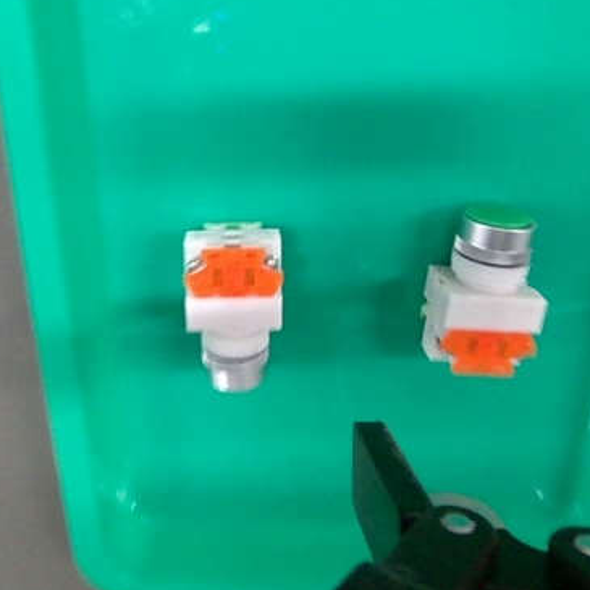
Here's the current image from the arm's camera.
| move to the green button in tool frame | Right: 11.9 centimetres, up: 6.1 centimetres and forward: 8.3 centimetres. |
